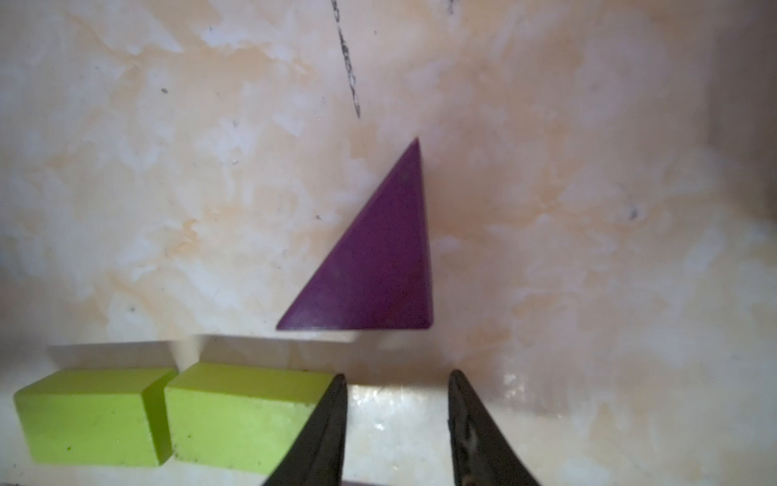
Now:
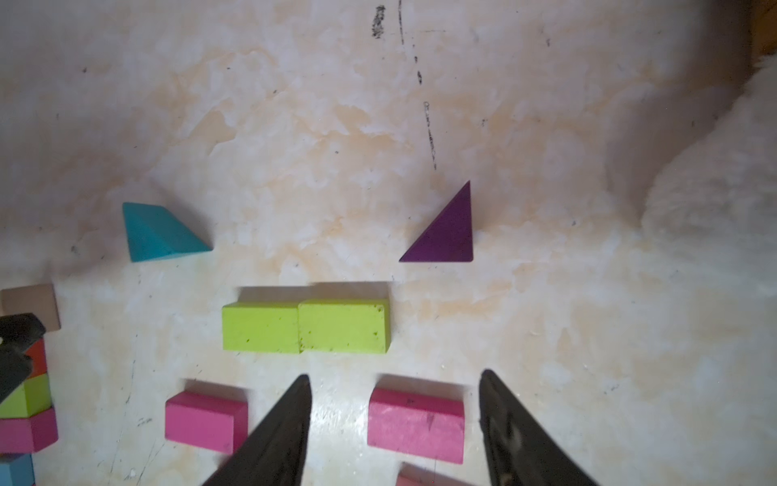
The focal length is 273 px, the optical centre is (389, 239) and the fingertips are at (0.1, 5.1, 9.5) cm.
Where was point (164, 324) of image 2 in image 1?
out of view
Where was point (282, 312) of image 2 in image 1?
[115, 400]
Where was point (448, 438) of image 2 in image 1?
out of view
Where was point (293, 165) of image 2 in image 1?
[89, 122]
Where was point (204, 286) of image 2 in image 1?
out of view
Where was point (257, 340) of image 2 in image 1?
[86, 448]
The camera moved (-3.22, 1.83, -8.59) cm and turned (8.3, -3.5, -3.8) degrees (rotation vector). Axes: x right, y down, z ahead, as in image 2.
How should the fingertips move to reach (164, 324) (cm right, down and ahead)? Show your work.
In image 1: out of view, so can't triangulate
Depth ≈ 22.3 cm
Right of the camera ≈ -18.5 cm
Down from the camera ≈ 6.5 cm
Offset = (right, down, depth) - fingertips = (-18.5, 6.5, 22.3) - (0.1, 5.1, 9.5) = (-18.6, 1.4, 12.8) cm
Between the fingers? no
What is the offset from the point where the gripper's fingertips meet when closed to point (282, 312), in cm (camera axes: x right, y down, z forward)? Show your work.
In image 1: (115, 400)
Lens distortion: small
Corrected for the turn = (115, 400) rotated by (-8.3, 3.5, 3.8) degrees = (112, 427)
Disparity in x = 112 - 282 = -170 px
Pixels from centre = 112 - 389 = -277 px
Depth = (focal length × move right - pixels from centre × move ahead) / disparity = (273 × (-3.22) - (-277) × (-8.59)) / (-170) = (-879.06 - 2379.43) / (-170) = -3258.49 / (-170) = 19.2 cm
Right of the camera ≈ -7.6 cm
Down from the camera ≈ 4.8 cm
Offset = (right, down, depth) - fingertips = (-7.6, 4.8, 19.2) - (0.1, 5.1, 9.5) = (-7.7, -0.3, 9.7) cm
Between the fingers? no
